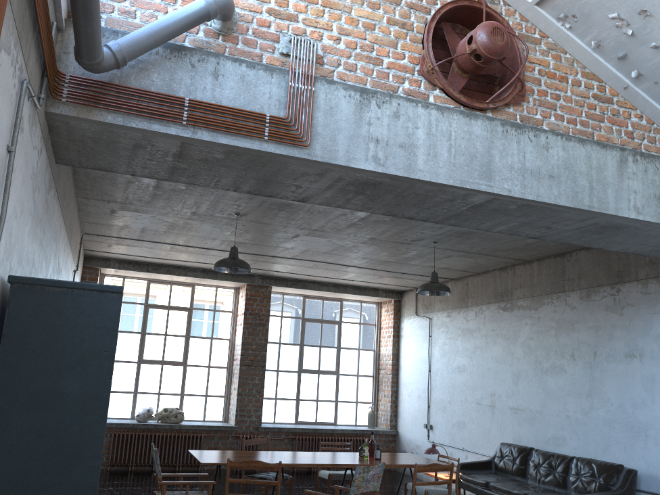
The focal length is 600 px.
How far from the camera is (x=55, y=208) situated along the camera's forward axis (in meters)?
5.23

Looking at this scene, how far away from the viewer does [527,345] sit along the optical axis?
9493 mm

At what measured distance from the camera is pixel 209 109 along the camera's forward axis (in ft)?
13.6

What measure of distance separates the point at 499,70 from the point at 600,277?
4072 millimetres

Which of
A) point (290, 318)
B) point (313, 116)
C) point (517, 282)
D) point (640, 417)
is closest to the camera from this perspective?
point (313, 116)

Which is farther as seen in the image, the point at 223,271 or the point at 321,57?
the point at 223,271

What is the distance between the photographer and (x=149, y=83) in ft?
13.3

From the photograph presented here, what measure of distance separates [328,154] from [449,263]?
20.5ft

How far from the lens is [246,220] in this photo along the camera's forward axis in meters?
8.15

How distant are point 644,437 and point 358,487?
12.0 feet

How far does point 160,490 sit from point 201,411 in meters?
6.12

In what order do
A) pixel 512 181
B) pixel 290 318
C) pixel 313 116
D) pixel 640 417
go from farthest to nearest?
pixel 290 318, pixel 640 417, pixel 512 181, pixel 313 116

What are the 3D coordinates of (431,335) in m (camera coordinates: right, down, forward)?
(2.07, 1.80, 12.29)

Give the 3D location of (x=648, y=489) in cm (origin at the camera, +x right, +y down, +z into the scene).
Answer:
(378, 286, 715)

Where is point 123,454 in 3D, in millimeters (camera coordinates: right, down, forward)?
(-3787, 3799, 10970)

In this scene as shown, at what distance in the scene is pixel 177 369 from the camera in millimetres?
12530

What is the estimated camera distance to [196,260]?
11.3 meters

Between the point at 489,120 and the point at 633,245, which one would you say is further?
the point at 633,245

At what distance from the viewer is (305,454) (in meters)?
7.68

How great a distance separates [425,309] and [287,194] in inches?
314

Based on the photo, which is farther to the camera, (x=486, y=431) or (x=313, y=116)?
(x=486, y=431)

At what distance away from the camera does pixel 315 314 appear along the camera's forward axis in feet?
45.4

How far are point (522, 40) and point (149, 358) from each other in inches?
389
